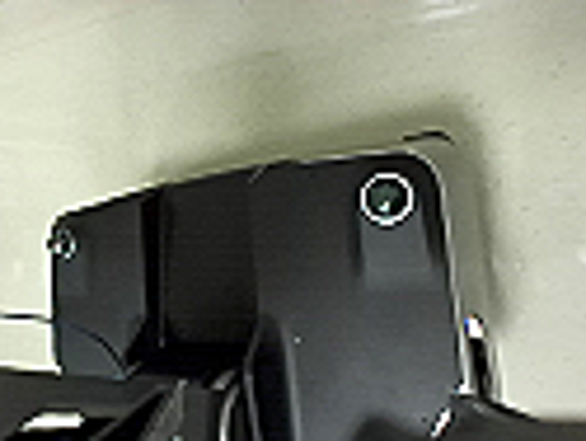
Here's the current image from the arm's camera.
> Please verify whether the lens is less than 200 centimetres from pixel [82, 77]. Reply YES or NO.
YES.
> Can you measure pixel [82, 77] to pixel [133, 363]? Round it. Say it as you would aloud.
Seventy-eight centimetres.
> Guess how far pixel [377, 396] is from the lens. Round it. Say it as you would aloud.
Forty-five centimetres.
